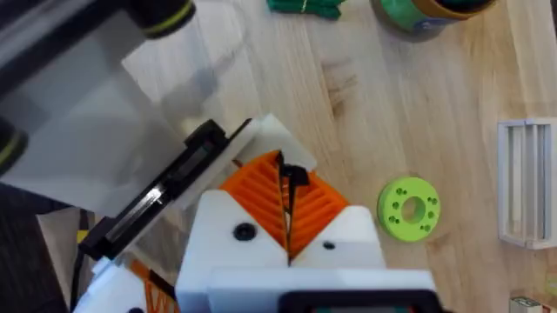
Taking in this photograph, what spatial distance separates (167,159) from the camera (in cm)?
17.9

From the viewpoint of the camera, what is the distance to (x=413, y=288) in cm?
9.9

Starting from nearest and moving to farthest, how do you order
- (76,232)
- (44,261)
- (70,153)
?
(70,153)
(76,232)
(44,261)

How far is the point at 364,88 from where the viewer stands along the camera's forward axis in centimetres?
43.0

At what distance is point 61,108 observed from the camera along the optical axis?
10.5cm

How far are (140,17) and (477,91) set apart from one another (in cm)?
51.1

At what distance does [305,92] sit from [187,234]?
22.7 centimetres

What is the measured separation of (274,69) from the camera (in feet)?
1.309

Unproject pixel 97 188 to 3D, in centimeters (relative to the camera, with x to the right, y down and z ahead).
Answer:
(-8.6, 1.7, 14.8)

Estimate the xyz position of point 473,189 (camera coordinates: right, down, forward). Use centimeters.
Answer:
(28.8, 5.8, 47.9)

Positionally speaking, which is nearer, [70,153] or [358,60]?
[70,153]

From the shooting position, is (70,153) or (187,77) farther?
(187,77)

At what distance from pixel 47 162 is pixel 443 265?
50.6 centimetres

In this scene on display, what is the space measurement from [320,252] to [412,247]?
1.271 ft

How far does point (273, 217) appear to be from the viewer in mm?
141

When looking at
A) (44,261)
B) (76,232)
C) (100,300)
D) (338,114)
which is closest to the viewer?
(100,300)

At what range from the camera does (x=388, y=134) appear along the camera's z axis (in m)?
0.441

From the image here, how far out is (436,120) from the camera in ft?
1.508

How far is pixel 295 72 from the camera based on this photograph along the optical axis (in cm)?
40.6

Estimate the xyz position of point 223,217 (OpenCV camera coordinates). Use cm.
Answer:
(-2.5, 2.8, 13.5)

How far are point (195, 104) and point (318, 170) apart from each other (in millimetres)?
175

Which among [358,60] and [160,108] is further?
[358,60]

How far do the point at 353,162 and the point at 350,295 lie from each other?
342 mm
